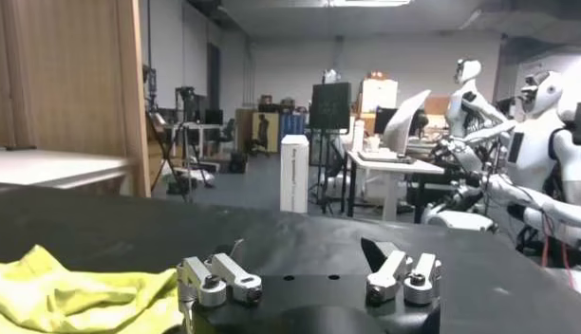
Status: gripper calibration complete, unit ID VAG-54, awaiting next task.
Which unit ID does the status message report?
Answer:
VAG-54
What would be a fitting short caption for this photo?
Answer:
Robotics lab seen from a tabletop
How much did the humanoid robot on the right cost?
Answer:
Can't tell from the photo
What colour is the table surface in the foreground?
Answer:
Black
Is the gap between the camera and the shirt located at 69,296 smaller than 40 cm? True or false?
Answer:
true
